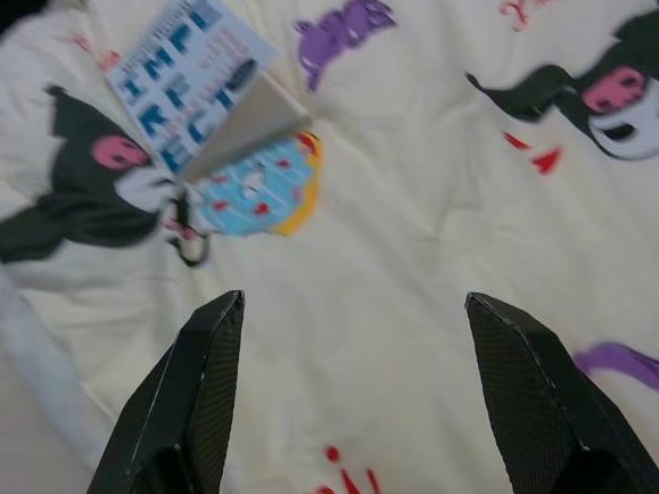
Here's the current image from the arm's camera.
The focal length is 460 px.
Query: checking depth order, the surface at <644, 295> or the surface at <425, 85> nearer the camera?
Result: surface at <644, 295>
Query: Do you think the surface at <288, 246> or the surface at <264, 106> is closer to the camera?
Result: surface at <288, 246>
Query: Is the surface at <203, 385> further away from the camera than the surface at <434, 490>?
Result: Nope
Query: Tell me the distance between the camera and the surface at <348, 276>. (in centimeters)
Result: 28.8
